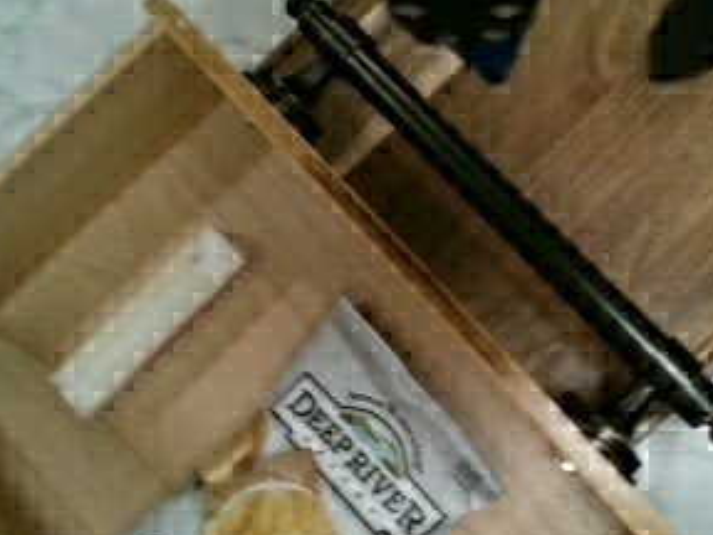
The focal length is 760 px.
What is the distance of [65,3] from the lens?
515 mm

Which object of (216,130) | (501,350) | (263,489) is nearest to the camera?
(501,350)

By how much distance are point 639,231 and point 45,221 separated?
32.3 centimetres

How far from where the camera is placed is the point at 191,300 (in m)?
0.404

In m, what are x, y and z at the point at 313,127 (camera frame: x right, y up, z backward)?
(-0.021, 0.069, -0.381)

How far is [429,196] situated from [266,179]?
9.4cm

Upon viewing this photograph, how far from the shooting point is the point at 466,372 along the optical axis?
1.318 feet

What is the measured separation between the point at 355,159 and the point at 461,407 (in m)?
0.155

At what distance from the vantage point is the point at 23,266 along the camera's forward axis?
449 mm

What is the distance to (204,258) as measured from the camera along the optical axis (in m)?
0.406

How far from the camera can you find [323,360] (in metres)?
0.397

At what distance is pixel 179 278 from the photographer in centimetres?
40.6

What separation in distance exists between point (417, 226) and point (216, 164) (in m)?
0.121

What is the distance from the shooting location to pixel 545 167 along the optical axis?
422mm

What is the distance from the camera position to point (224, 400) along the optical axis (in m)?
0.427

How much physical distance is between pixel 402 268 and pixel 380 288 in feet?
0.277

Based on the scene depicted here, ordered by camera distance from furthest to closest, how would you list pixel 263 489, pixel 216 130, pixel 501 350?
pixel 216 130
pixel 263 489
pixel 501 350

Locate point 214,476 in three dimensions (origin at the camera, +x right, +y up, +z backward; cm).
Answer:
(-7.0, -10.3, -38.8)

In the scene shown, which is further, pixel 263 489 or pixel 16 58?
pixel 16 58

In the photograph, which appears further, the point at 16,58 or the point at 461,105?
the point at 16,58

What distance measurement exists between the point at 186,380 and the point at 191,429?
1.06 inches

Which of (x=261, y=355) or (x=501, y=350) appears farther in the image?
(x=261, y=355)

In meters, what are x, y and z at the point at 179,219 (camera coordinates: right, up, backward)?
(-0.100, 0.028, -0.449)
